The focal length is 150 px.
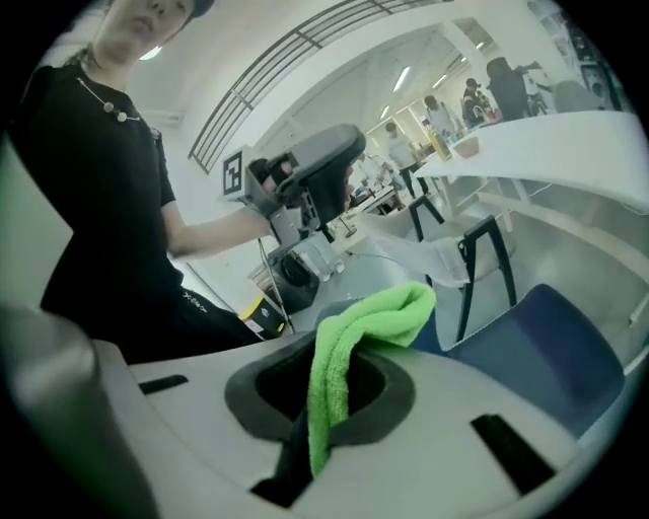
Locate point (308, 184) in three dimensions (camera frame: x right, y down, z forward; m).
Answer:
(-0.019, -0.094, 0.190)

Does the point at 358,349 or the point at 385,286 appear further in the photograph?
the point at 385,286

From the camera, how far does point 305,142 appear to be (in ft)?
0.445

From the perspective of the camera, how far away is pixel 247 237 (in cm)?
22.5

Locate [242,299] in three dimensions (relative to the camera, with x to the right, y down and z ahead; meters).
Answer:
(-1.274, 0.684, 2.202)

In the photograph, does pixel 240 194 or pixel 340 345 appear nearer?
pixel 340 345

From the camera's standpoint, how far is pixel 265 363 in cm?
6.1

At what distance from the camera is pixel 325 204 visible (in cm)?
20.5

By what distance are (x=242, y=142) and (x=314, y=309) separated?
2732 mm

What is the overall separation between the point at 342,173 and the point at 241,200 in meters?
0.136

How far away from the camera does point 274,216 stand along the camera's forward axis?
0.608 feet

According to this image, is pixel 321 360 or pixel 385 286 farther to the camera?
pixel 385 286

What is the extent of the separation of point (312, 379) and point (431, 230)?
0.932 m

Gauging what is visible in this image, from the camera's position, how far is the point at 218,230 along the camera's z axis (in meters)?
0.223

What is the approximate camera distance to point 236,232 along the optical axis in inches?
8.70

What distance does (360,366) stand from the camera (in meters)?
0.070

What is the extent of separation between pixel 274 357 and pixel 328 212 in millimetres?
185
